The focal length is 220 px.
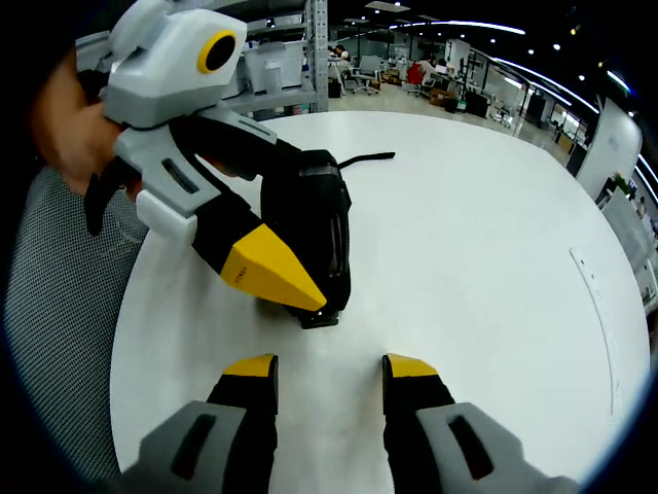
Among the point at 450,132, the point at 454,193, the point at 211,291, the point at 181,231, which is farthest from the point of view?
the point at 450,132

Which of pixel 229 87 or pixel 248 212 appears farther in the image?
pixel 229 87

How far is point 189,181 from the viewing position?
75 mm

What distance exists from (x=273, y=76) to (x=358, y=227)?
3.187 ft

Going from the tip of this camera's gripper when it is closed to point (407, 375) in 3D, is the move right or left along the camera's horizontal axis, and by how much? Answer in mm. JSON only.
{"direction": "right", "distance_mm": 29}

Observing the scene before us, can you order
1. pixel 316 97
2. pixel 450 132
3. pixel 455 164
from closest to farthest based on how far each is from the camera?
1. pixel 455 164
2. pixel 450 132
3. pixel 316 97

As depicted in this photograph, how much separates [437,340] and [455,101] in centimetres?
469.8

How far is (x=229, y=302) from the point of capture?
0.482ft

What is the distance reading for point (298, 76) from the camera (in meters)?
0.81

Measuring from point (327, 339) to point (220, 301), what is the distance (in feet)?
0.28

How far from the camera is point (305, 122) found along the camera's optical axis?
1.193 feet

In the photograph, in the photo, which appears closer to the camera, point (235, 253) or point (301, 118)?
point (235, 253)

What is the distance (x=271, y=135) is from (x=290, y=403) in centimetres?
18.3

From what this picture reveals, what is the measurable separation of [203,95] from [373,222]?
0.557 ft

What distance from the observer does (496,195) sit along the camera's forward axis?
22.9 cm

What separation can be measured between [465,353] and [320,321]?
10.3 centimetres

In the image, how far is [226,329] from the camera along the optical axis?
134 millimetres

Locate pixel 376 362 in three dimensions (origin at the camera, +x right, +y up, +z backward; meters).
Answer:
(0.027, -0.067, -0.121)

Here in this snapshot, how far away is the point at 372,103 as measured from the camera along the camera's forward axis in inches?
116.47

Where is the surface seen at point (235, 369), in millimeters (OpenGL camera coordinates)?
(-46, -54, -85)

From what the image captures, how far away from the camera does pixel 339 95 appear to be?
3.29 metres

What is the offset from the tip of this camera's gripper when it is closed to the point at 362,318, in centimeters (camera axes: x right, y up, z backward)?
(1.6, 1.9, -1.4)

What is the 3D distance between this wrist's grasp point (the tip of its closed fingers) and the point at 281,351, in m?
0.04

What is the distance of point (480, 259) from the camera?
0.17 m

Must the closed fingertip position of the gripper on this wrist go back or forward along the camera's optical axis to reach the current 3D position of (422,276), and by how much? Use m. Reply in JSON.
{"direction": "forward", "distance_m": 0.032}

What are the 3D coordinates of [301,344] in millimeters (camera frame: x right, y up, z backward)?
(-20, -57, -129)

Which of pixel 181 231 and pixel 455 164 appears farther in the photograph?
pixel 455 164
